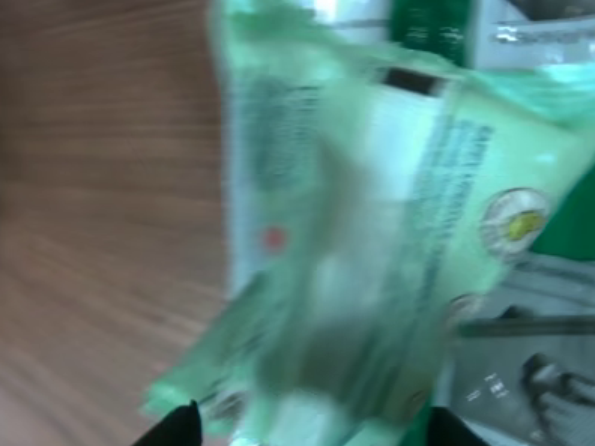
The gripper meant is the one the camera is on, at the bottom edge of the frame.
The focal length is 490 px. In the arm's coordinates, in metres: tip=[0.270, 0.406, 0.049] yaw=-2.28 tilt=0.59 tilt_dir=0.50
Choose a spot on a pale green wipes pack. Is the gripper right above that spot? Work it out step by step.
Pale green wipes pack: pixel (409, 161)
Spot straight below the gripper: (327, 415)
Offset right in the picture ≈ 0.014 m
Offset up in the picture ≈ 0.051 m
Picture right, in the arm's axes = (cos(yaw), sin(yaw)) = (cos(-2.28), sin(-2.28)) = (-0.651, -0.759)
Picture up, in the arm's axes = (-sin(yaw), cos(yaw)) = (0.759, -0.651)
Move = offset right * picture right + offset up * picture up = 0.014 * (-0.651, -0.759) + 0.051 * (0.759, -0.651) = (0.030, -0.044) m
Goal = tip + move = (0.270, 0.406) + (0.030, -0.044) = (0.300, 0.362) m
Distance to move = sqrt(0.030^2 + (-0.044)^2) = 0.053 m
Lined up (within 0.02 m)? 0.053 >= 0.02, so no
